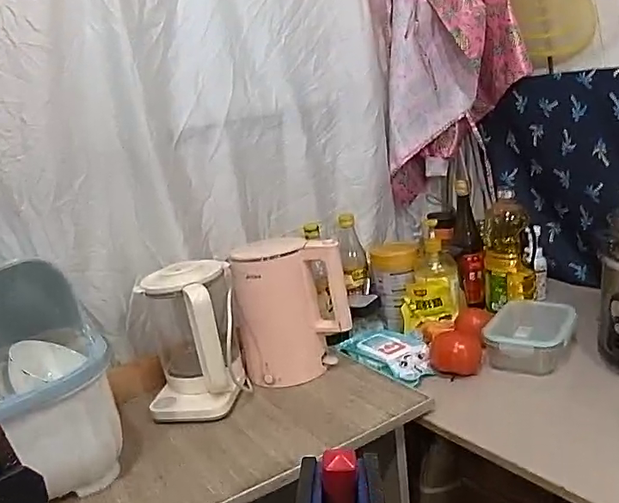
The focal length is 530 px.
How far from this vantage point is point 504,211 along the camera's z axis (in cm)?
99.0

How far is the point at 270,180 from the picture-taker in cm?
105.6

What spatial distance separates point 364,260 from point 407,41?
0.513m

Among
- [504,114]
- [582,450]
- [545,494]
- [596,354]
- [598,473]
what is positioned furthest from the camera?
[504,114]

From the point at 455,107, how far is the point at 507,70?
163 mm

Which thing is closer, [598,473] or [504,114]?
[598,473]

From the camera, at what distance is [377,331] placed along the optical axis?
1.014m

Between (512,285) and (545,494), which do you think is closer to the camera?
(545,494)

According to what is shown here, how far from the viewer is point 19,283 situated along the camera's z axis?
69.2cm

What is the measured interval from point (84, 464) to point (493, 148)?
3.725 feet

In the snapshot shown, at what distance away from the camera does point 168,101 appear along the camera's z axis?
0.920 meters

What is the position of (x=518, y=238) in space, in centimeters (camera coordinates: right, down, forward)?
(41.8, -3.5, 101.7)

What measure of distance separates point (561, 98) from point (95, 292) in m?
1.032

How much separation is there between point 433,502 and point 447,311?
37.5cm

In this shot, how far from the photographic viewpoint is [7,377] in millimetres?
723

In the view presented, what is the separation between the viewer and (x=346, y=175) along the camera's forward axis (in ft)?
3.713

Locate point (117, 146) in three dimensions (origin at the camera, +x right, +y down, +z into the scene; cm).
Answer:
(-32.4, -18.6, 85.6)

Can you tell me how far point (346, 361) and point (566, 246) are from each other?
67.0 centimetres

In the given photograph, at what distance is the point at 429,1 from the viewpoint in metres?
1.111

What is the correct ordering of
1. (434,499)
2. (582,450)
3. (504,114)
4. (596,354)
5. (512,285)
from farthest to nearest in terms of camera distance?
(504,114)
(512,285)
(434,499)
(596,354)
(582,450)

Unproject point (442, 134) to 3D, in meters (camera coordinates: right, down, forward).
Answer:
(0.304, -0.280, 1.205)

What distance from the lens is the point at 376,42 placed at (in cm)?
112.5

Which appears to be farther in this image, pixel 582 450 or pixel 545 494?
pixel 545 494
